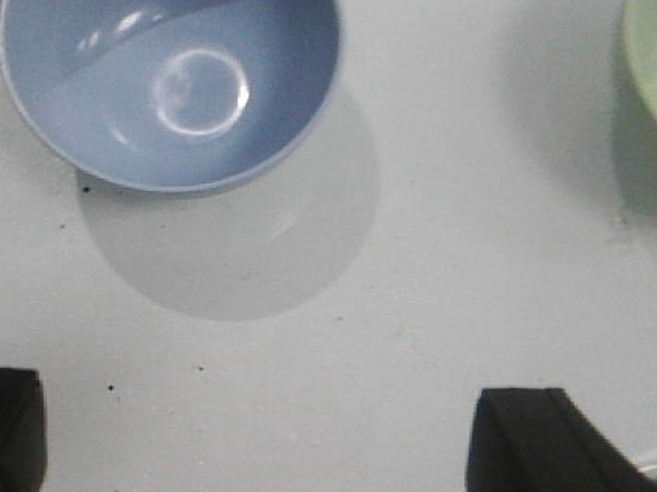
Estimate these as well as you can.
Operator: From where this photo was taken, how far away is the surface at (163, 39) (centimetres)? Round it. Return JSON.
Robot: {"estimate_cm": 35}
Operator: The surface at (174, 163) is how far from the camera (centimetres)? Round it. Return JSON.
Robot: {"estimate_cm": 33}
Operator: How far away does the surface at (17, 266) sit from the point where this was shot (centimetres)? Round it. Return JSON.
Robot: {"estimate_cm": 32}
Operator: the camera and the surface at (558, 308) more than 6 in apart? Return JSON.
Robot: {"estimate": true}
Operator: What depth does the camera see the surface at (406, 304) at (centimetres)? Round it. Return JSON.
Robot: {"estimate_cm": 33}
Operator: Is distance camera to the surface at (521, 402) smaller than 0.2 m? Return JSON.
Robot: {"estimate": true}
